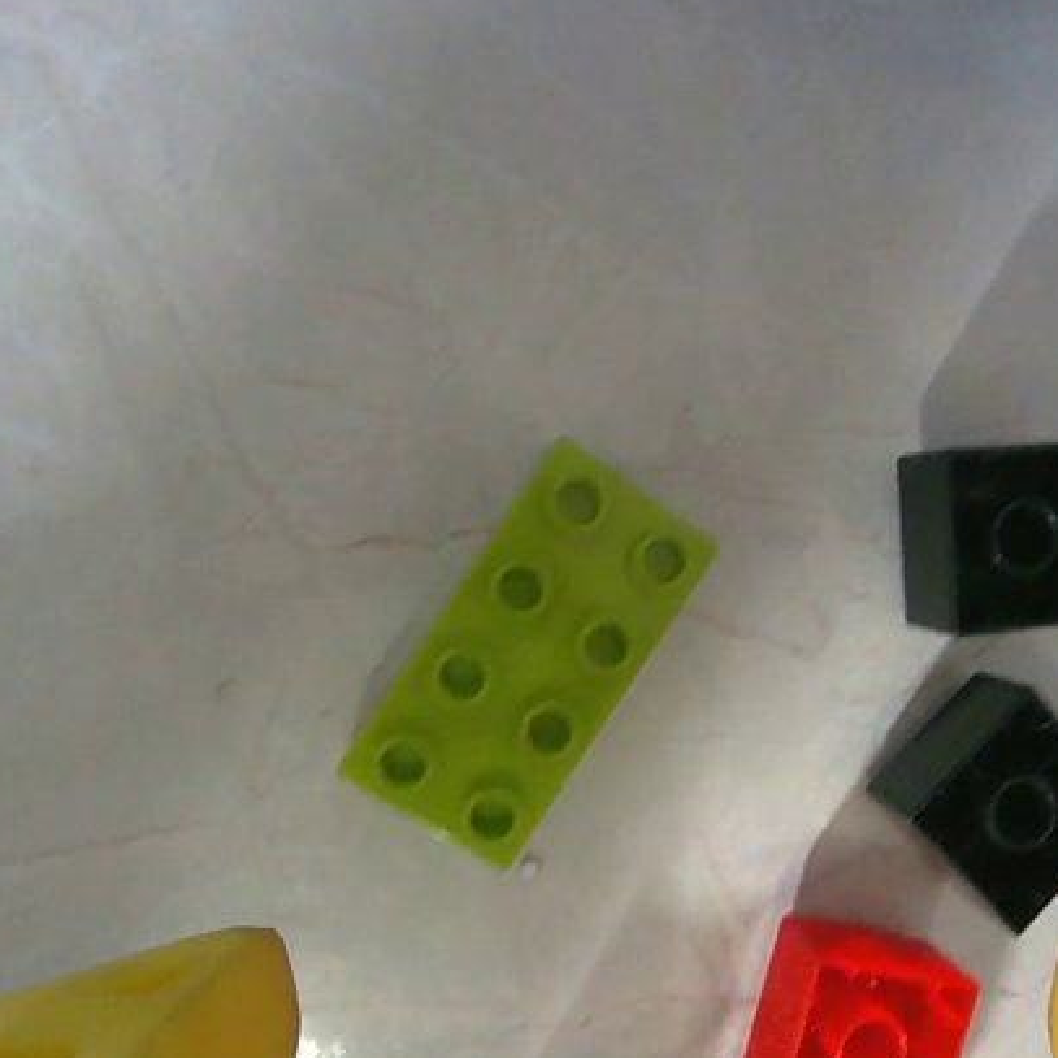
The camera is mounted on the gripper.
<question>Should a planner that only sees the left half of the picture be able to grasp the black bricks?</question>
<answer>No.</answer>
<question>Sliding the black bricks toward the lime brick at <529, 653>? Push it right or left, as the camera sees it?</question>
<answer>Left.</answer>
